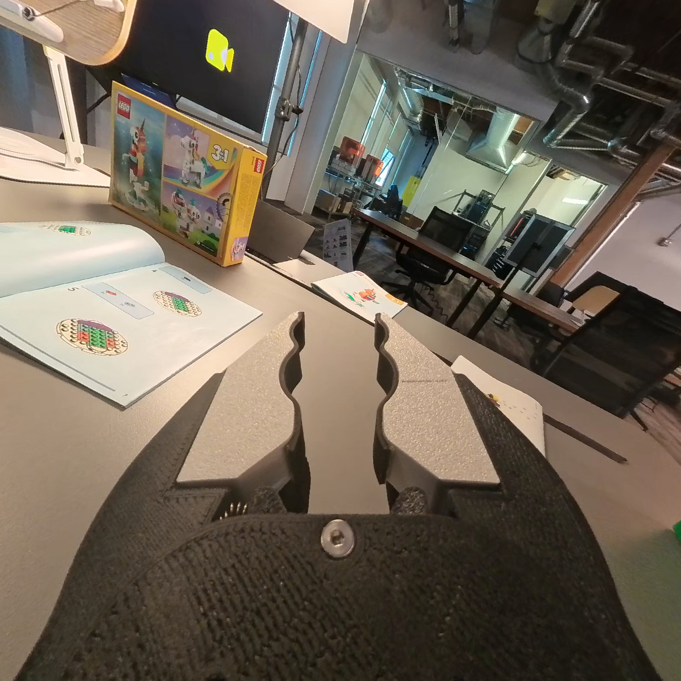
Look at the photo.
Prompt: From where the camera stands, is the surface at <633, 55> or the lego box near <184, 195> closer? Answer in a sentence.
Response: Of the surface at <633, 55> and the lego box near <184, 195>, the camera is closer to the lego box near <184, 195>.

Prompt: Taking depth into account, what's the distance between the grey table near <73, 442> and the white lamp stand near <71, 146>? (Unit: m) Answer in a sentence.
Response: The actual distance between the grey table near <73, 442> and the white lamp stand near <71, 146> is close to 0.497 m.

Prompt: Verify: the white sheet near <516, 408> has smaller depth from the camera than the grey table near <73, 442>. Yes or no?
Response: no

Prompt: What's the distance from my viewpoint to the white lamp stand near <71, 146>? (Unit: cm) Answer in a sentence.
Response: Along the camera's viewing axis, the white lamp stand near <71, 146> is 41.3 cm out.

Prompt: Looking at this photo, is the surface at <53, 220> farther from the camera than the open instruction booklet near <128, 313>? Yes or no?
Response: yes

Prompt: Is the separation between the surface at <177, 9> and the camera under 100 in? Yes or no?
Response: yes

